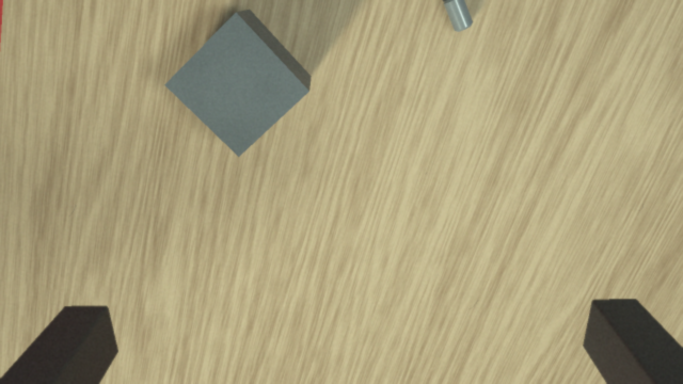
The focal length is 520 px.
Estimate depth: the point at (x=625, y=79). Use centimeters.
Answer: It's 24.7 centimeters away.
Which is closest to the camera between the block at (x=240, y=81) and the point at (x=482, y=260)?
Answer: Pretty sure it's the block at (x=240, y=81).
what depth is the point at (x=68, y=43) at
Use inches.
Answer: I'd estimate 9.1 inches.
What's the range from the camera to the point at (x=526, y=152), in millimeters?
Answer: Maybe 258 millimeters.
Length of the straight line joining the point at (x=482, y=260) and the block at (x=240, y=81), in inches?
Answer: Best guess: 6.3 inches.
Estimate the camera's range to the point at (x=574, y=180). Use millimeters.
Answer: Close to 264 millimeters.
